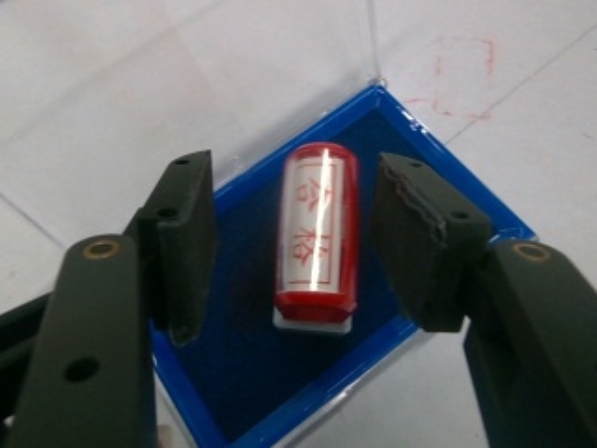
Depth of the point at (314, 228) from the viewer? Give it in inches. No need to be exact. It's 4 inches away.
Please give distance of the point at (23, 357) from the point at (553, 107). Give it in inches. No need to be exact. Best guess: 8 inches.
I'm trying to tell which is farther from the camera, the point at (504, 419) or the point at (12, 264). Looks like the point at (12, 264).
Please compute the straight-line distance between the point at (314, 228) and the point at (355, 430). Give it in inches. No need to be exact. The distance is about 3 inches.
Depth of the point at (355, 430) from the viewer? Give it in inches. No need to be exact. The depth is 6 inches.
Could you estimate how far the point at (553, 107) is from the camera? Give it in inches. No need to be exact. Roughly 7 inches from the viewpoint.
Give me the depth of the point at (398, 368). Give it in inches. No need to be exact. It's roughly 6 inches from the lens.
